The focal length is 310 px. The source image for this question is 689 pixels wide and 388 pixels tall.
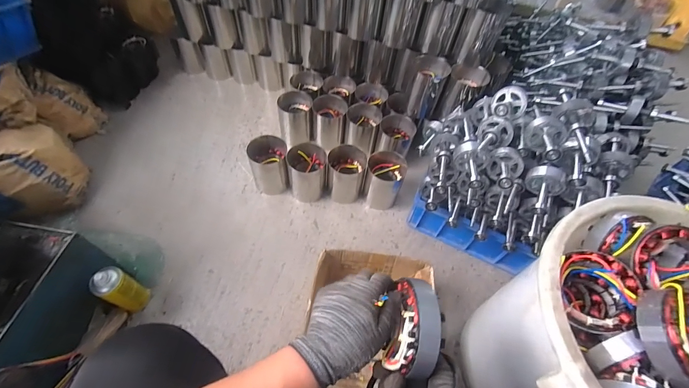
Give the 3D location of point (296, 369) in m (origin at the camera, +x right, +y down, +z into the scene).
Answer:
(-0.054, 0.195, 0.348)

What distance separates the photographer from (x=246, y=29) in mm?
1151

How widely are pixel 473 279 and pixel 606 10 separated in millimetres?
1868

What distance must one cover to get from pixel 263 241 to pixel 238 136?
43.7 centimetres

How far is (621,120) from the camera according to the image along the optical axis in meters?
0.865

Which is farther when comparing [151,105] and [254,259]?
[151,105]

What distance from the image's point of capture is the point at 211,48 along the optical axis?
4.063 ft

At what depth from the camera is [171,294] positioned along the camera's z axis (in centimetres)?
82.9

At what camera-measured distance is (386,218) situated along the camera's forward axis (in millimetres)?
1013

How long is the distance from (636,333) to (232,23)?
4.390 feet

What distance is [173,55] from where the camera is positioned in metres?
1.298

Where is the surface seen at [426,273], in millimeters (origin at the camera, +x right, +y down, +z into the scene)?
(204, 197, 776)

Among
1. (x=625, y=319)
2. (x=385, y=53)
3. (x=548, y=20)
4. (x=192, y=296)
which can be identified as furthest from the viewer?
(x=548, y=20)

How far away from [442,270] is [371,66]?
2.426 ft

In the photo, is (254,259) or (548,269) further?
(254,259)

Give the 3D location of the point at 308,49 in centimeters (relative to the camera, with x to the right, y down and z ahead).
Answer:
(-13.3, -52.5, 114.0)

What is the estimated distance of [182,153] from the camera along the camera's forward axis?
42.66 inches

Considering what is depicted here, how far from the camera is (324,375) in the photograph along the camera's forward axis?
347 mm

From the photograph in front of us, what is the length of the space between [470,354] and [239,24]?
1259 mm

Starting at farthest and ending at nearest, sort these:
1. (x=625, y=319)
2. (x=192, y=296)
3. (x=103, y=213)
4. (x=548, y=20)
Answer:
(x=548, y=20) → (x=103, y=213) → (x=192, y=296) → (x=625, y=319)

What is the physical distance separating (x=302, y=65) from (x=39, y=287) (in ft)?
3.237

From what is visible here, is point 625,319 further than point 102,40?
No

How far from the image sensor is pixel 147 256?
0.880 metres
